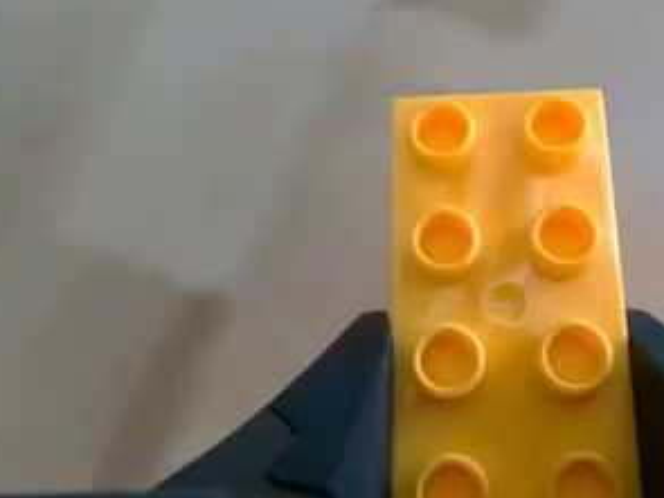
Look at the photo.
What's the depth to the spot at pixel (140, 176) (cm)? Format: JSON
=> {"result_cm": 15.6}
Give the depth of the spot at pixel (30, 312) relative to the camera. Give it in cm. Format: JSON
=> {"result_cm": 15.4}
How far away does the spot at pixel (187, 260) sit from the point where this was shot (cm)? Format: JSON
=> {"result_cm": 14.9}
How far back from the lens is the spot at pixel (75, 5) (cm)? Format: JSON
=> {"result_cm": 17.0}
